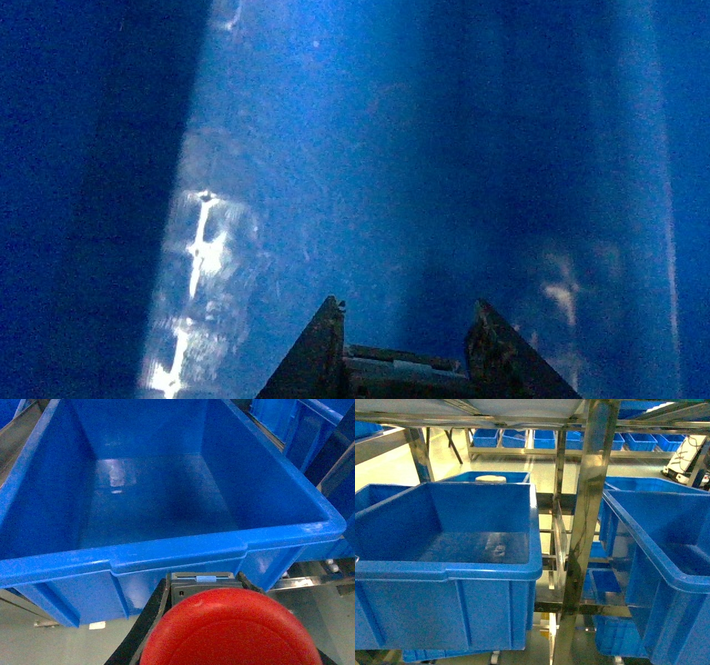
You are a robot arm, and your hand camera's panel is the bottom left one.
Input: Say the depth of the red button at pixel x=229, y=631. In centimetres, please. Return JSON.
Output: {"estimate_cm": 6.1}
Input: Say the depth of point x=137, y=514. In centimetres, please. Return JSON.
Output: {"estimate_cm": 48.7}
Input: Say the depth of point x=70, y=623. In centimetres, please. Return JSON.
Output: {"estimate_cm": 27.6}
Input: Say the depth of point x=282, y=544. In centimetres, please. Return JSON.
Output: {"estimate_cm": 21.7}
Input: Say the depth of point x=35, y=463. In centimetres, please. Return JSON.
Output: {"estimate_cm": 30.5}
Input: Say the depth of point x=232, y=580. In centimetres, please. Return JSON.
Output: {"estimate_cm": 9.4}
